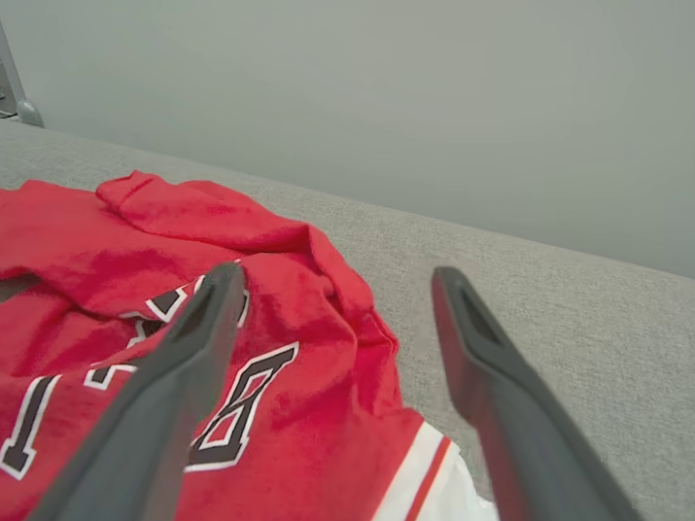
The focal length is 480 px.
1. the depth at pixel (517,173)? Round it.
Roughly 0.54 m.
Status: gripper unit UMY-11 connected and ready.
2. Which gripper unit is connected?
The connected gripper unit is UMY-11.
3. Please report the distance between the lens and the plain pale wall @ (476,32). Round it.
Roughly 0.46 m.
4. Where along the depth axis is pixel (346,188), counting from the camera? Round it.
Roughly 0.62 m.
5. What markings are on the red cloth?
Black letters outlined in white
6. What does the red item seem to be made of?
Soft fabric
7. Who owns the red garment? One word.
Unknown
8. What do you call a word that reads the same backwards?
A palindrome
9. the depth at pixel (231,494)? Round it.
Roughly 0.19 m.
